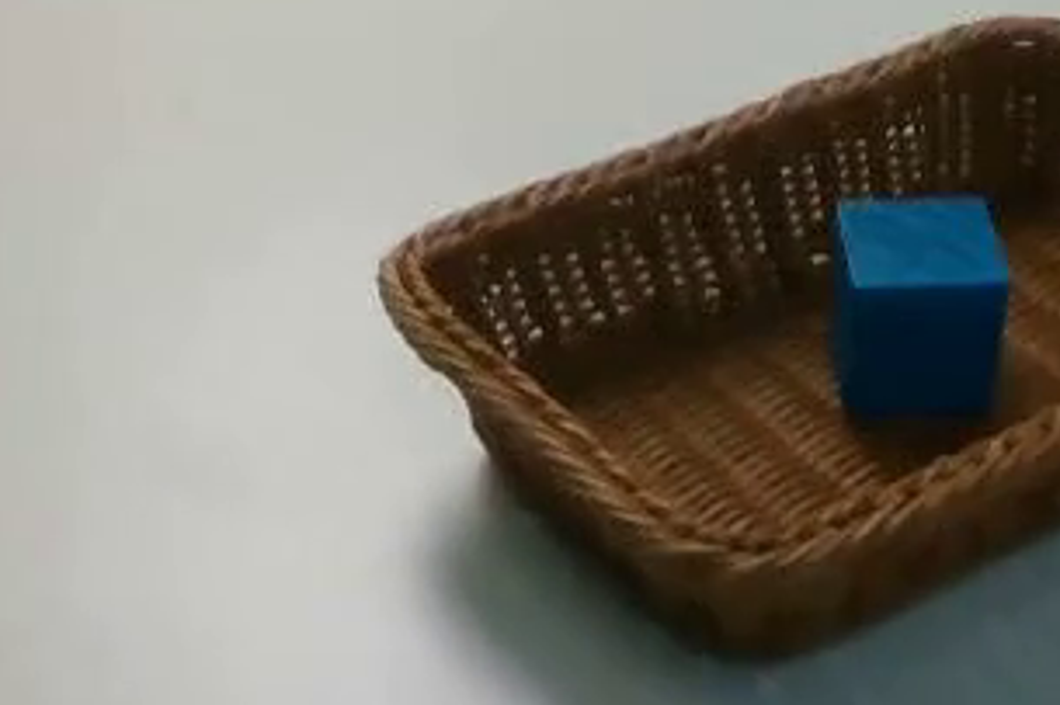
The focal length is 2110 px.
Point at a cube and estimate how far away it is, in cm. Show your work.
Location: (922, 300)
Opposite edges: (922, 196), (922, 428)
Span in the image = 428 - 196 = 232 px
Actual span ≈ 7.5 cm
Depth = focal length × actual span / span in the image = 2110 × 7.5 / 232 = 68.2 cm
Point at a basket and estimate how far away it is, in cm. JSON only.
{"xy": [693, 550], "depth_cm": 54.6}
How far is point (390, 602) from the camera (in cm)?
62.5
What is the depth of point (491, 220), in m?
0.666
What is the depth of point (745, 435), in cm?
67.8
